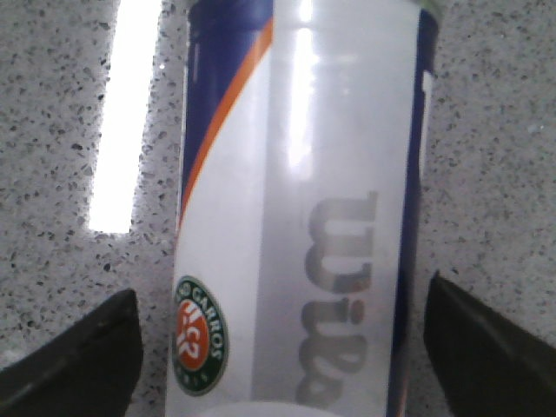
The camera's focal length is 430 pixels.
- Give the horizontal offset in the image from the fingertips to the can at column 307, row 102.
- right: 0.4 centimeters
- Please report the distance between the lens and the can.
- 8.5 centimeters
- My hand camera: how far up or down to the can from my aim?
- up: 5.9 centimeters
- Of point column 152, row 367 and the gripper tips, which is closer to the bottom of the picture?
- point column 152, row 367
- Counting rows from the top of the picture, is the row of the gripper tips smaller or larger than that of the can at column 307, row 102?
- larger
